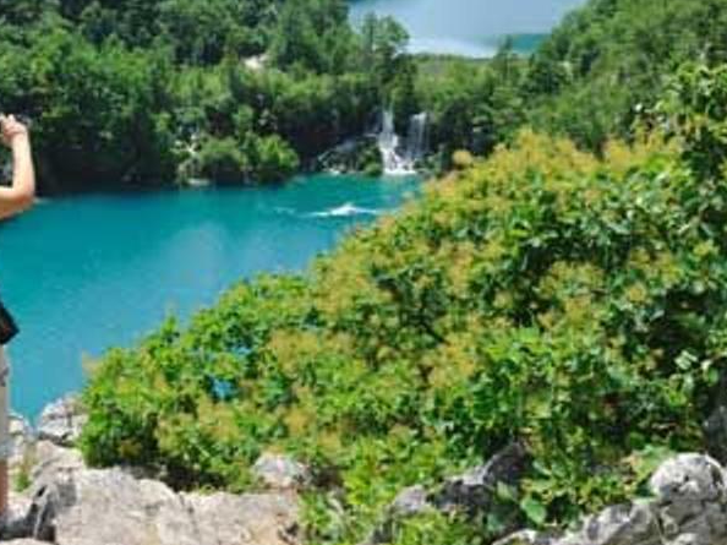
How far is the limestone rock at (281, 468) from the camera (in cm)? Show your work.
Edge pixels: (251, 470), (310, 474)
Actual size: about 34.2 cm
Size in pixels = sqrt((310 - 251)^2 + (474 - 470)^2) = 59 px
Focal length: about 1100 px
Distance = focal length * actual size / size in pixels = 1100 * 34.2 / 59 = 637.6 cm
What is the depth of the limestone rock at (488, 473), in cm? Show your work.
Edge pixels: (439, 507), (529, 456)
Actual size: about 33.5 cm
Size in pixels = sqrt((529 - 439)^2 + (507 - 456)^2) = 103 px
Distance = focal length * actual size / size in pixels = 1100 * 33.5 / 103 = 357.8 cm
